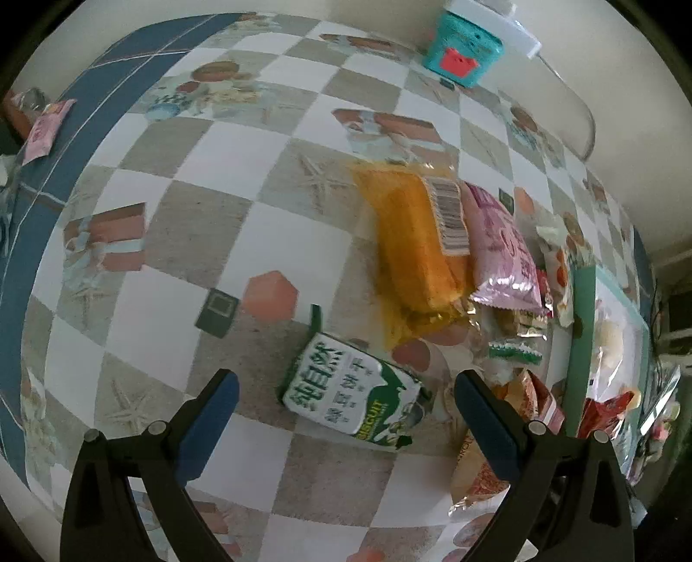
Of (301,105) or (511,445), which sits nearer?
(511,445)

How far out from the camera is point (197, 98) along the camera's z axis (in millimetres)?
157

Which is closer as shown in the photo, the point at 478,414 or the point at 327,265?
the point at 478,414

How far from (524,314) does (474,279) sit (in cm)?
7.3

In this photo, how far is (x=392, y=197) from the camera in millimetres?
133

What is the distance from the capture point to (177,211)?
0.14m

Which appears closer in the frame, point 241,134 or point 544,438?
point 544,438

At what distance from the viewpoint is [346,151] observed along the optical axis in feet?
0.57

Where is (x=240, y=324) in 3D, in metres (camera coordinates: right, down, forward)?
(-0.058, 0.015, 0.139)

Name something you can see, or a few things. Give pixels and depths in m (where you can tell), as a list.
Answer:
- green-and-white biscuit pack (353,391): 0.115 m
- orange cake pack (415,242): 0.126 m
- small pink pack (43,130)

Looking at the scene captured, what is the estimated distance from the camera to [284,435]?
133 mm

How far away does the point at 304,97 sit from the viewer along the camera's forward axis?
176 millimetres

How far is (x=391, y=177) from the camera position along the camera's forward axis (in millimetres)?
134

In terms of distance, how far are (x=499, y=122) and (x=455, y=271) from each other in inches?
10.22

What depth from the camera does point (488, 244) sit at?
0.12m

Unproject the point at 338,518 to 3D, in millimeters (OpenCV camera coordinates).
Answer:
(-4, 143, 127)

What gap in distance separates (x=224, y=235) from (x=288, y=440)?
0.13m

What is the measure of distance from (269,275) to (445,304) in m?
0.10
